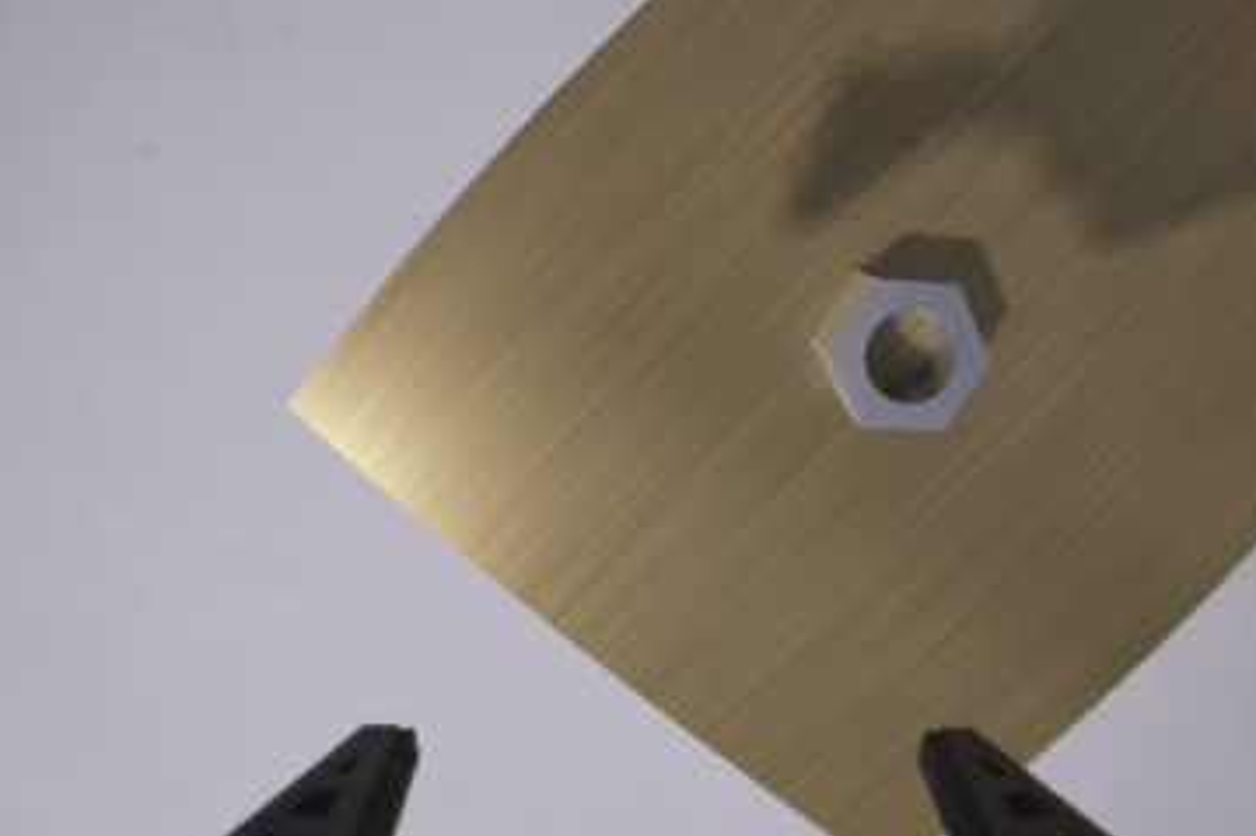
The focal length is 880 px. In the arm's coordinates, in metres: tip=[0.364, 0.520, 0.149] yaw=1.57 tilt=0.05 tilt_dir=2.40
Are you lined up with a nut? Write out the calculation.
Nut: at (939, 369)
Going straight down, the gripper lands at: (643, 470)
Offset right in the image ~ 0.066 m
Offset up in the image ~ 0.027 m
Image right, in the arm's axes = (cos(yaw), sin(yaw)) = (cos(1.57), sin(1.57)) = (0.001, 1.000)
Image up, in the arm's axes = (-sin(yaw), cos(yaw)) = (-1.000, 0.001)
Move = offset right * image right + offset up * image up = 0.066 * (0.001, 1.000) + 0.027 * (-1.000, 0.001) = (-0.027, 0.066) m
Goal = tip + move = (0.364, 0.520) + (-0.027, 0.066) = (0.337, 0.586) m
Length of the move = sqrt((-0.027)**2 + 0.066**2) = 0.071 m
Lined up (within 0.02 m)? 0.071 >= 0.02, so no
